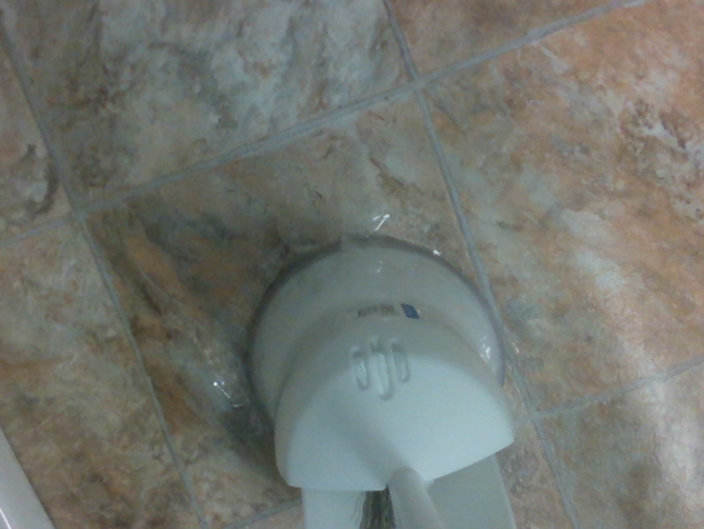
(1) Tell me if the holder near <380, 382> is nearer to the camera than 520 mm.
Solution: yes
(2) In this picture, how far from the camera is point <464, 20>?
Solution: 425 mm
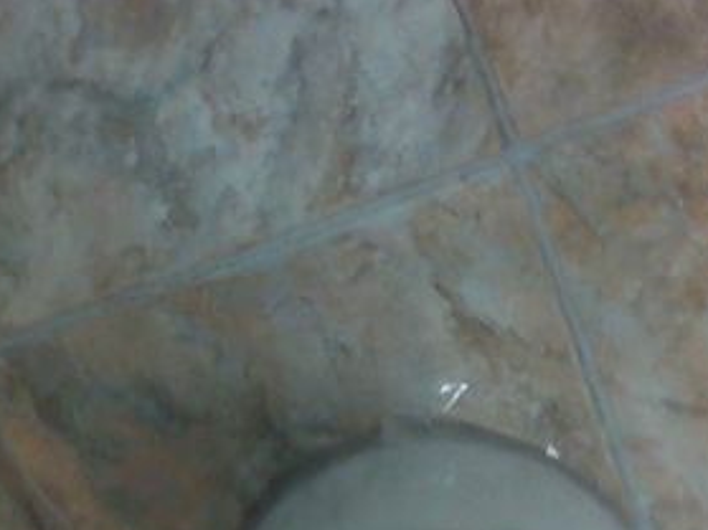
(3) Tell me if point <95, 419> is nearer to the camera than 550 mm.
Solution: yes
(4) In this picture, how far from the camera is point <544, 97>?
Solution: 433 mm
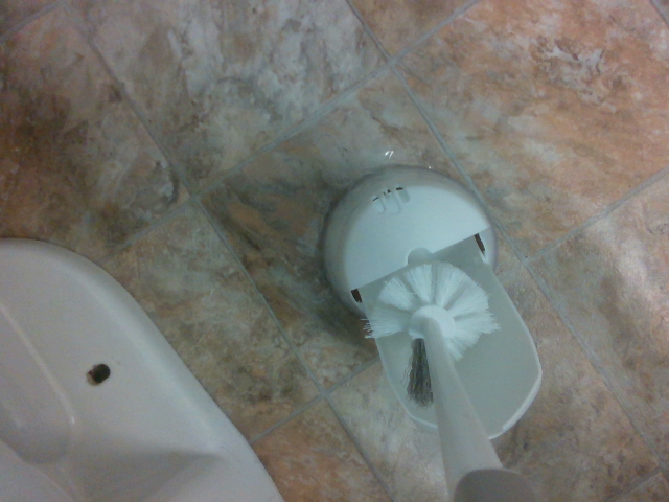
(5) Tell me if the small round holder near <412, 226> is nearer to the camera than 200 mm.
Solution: no
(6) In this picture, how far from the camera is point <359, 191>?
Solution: 458 mm
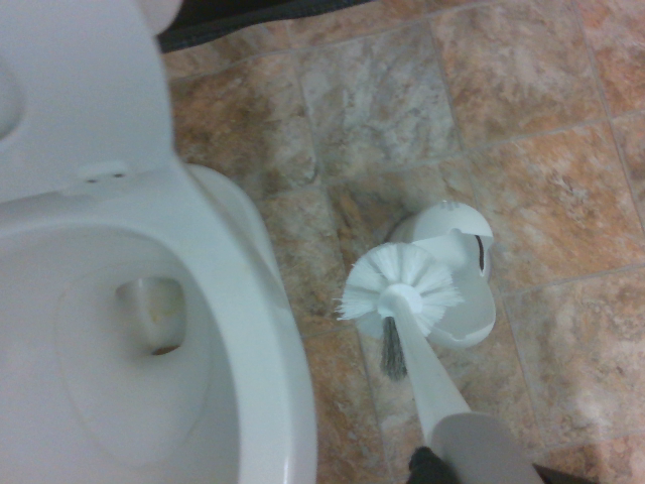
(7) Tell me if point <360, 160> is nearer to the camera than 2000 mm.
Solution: yes
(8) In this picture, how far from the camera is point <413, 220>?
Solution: 723 mm
